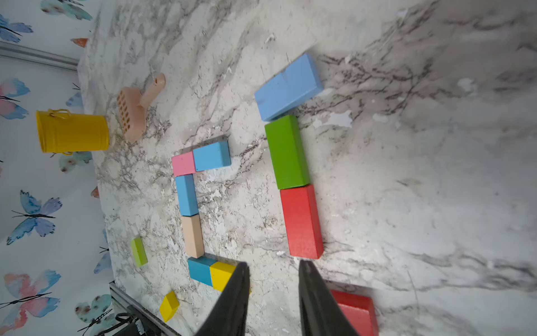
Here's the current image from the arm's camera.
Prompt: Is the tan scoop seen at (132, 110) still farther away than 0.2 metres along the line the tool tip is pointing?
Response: yes

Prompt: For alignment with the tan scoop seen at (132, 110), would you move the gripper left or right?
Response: left

